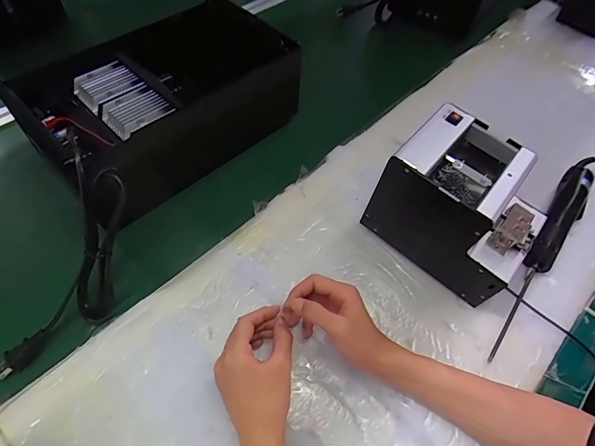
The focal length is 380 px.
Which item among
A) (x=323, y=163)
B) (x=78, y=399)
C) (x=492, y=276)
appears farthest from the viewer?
(x=323, y=163)

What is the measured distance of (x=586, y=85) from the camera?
747 mm

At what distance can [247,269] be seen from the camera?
0.481 metres

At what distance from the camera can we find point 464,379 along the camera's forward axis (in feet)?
1.272

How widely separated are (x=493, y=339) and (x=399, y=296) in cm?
11.7

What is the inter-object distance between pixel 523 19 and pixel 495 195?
0.720 metres

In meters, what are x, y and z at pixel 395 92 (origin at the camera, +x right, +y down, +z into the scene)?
(0.280, -0.376, 1.100)

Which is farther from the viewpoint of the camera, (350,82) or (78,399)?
(350,82)

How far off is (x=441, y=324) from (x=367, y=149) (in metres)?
0.281

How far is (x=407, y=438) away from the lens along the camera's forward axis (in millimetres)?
397

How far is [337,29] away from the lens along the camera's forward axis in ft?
3.090

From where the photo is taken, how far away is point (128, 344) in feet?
1.363

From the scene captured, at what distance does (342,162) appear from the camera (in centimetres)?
58.5

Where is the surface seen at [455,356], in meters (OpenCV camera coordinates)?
(0.184, 0.155, 0.446)

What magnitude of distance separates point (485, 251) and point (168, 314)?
36.8 cm

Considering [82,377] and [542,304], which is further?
[542,304]

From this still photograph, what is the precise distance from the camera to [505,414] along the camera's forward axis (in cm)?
36.8

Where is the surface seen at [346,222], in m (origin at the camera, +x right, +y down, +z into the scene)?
(0.068, 0.000, 0.531)

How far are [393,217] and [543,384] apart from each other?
26.0 centimetres

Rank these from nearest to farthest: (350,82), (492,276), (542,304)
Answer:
1. (492,276)
2. (542,304)
3. (350,82)

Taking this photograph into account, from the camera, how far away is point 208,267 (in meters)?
0.481

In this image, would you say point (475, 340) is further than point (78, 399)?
Yes

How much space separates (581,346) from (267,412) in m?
0.389
